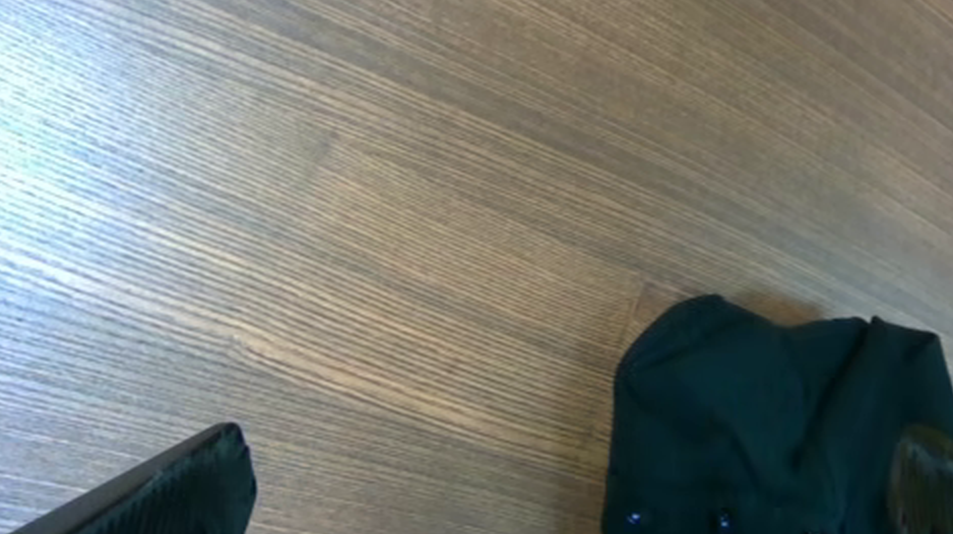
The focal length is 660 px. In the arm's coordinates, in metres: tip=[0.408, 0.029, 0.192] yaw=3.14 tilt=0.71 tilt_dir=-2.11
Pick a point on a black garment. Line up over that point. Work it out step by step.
Black garment: pixel (767, 409)
Going straight down, the gripper lands at: (381, 361)
Offset right in the picture ~ 0.166 m
Offset up in the picture ~ -0.022 m
Picture right, in the arm's axes = (cos(yaw), sin(yaw)) = (cos(3.14), sin(3.14)) = (-1.000, 0.002)
Picture up, in the arm's axes = (-sin(yaw), cos(yaw)) = (-0.002, -1.000)
Move = offset right * picture right + offset up * picture up = 0.166 * (-1.000, 0.002) + (-0.022) * (-0.002, -1.000) = (-0.166, 0.022) m
Goal = tip + move = (0.408, 0.029) + (-0.166, 0.022) = (0.242, 0.051) m
Distance to move = sqrt((-0.166)**2 + 0.022**2) = 0.167 m
Lined up to begin with (within 0.02 m)? 0.167 >= 0.02, so no
